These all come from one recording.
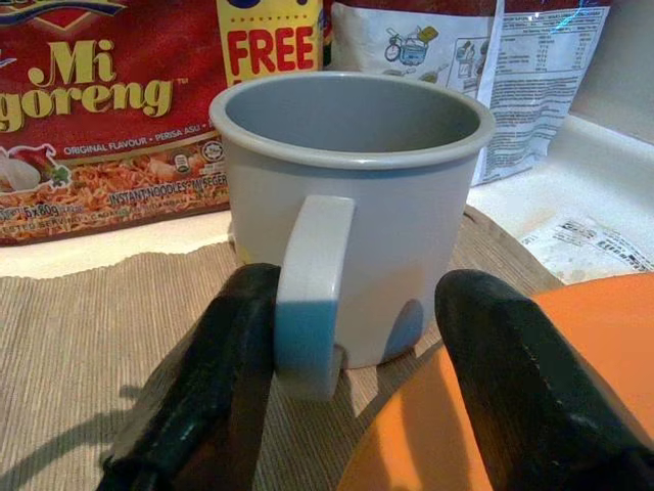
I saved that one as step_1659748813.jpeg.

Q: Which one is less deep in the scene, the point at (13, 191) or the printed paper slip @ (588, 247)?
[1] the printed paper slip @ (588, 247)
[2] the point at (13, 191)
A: [2] the point at (13, 191)
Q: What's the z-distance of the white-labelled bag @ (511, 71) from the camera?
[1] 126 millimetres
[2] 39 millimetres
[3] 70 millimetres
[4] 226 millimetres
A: [4] 226 millimetres
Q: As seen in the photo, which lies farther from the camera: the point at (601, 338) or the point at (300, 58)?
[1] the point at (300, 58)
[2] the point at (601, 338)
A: [1] the point at (300, 58)
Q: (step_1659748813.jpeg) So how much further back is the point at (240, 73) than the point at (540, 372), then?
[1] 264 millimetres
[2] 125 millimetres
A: [2] 125 millimetres
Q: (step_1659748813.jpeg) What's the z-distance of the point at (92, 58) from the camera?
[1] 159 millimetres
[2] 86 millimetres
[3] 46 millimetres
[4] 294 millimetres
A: [1] 159 millimetres
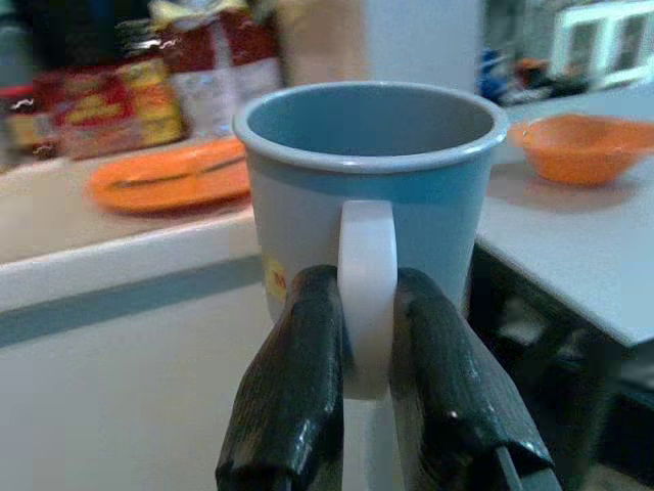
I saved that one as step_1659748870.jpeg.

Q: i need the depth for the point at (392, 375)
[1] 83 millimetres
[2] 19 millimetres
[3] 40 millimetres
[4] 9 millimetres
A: [1] 83 millimetres
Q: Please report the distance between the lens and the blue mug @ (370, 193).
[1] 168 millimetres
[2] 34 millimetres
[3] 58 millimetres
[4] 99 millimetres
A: [4] 99 millimetres
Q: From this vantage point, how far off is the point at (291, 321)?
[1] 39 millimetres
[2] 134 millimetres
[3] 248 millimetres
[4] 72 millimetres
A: [4] 72 millimetres
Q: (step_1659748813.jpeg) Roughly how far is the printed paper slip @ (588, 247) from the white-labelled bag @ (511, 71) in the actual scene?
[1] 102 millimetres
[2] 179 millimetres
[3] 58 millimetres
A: [1] 102 millimetres
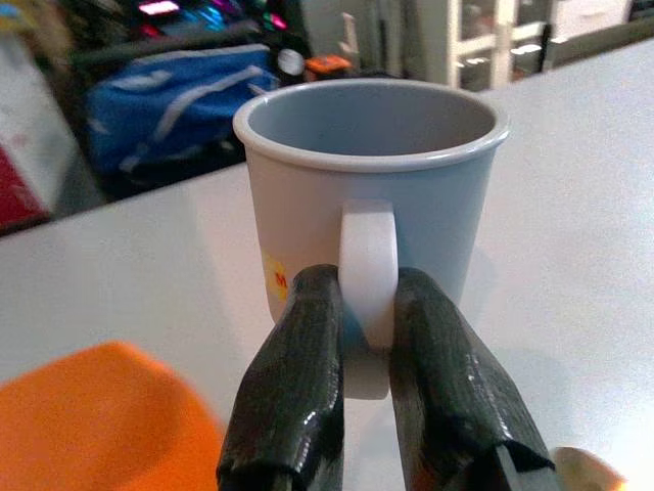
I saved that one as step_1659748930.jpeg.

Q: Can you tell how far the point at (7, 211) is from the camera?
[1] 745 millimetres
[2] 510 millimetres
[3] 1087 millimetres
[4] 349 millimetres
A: [2] 510 millimetres
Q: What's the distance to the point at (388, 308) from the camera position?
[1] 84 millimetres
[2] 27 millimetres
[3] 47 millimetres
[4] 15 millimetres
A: [1] 84 millimetres
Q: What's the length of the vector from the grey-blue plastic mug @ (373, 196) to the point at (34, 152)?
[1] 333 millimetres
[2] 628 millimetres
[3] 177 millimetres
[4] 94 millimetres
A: [2] 628 millimetres
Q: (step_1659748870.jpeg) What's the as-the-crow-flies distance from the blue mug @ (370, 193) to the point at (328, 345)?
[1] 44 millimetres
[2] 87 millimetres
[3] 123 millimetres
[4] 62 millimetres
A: [1] 44 millimetres
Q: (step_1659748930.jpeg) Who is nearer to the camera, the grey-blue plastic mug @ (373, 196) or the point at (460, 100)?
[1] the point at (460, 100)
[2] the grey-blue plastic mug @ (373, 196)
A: [2] the grey-blue plastic mug @ (373, 196)
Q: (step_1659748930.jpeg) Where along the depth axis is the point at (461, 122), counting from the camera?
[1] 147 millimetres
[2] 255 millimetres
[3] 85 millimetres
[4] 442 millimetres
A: [1] 147 millimetres
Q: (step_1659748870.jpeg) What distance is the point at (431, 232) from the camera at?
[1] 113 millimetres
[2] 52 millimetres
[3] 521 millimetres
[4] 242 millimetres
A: [1] 113 millimetres
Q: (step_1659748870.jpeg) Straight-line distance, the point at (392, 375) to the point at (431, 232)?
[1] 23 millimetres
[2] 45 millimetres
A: [2] 45 millimetres
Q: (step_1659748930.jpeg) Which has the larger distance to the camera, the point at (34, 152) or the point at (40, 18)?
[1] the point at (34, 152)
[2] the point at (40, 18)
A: [2] the point at (40, 18)
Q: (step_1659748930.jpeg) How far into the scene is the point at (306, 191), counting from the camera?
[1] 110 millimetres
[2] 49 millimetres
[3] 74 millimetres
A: [1] 110 millimetres
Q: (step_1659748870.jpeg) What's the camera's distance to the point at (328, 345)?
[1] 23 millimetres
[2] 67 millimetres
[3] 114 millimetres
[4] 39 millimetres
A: [2] 67 millimetres
